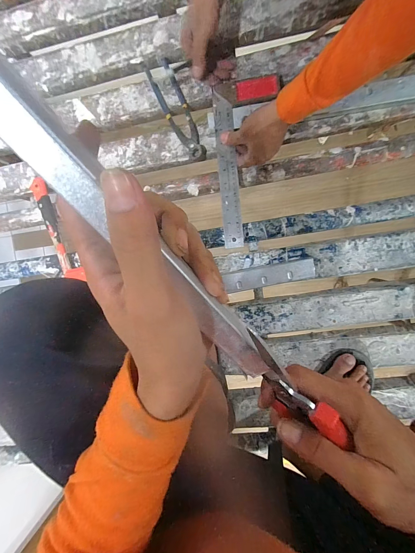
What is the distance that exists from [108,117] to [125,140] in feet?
0.20

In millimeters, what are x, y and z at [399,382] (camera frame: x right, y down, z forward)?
(395, 218, 546)

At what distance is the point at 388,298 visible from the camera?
0.52 meters

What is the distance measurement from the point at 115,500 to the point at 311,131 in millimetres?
603

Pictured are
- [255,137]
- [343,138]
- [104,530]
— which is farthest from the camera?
[343,138]

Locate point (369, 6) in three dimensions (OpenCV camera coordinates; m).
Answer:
(0.179, -0.299, 0.293)

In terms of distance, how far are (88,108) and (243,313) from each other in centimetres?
54.1

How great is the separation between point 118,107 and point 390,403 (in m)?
0.83

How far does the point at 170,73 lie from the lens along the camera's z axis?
53.3 centimetres

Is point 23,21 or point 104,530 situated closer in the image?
point 104,530

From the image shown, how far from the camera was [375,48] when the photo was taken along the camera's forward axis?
30.5cm

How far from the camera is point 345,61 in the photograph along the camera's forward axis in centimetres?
32.7

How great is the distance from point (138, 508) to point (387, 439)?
0.19m

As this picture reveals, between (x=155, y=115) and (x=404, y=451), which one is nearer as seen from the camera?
(x=404, y=451)

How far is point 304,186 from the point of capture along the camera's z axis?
199.7 centimetres

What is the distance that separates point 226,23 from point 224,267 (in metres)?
0.47

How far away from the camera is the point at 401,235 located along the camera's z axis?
0.51 meters

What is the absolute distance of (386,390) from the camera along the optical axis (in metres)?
0.54

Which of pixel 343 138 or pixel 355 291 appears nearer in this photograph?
pixel 355 291

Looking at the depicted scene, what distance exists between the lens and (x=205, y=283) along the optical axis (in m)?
0.16

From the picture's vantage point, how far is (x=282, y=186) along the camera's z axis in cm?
197.2

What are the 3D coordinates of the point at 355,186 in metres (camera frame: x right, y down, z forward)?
(1.115, -0.680, 2.003)

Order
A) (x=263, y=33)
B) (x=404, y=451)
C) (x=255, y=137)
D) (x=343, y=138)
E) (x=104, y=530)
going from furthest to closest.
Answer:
(x=343, y=138) > (x=263, y=33) > (x=255, y=137) > (x=104, y=530) > (x=404, y=451)
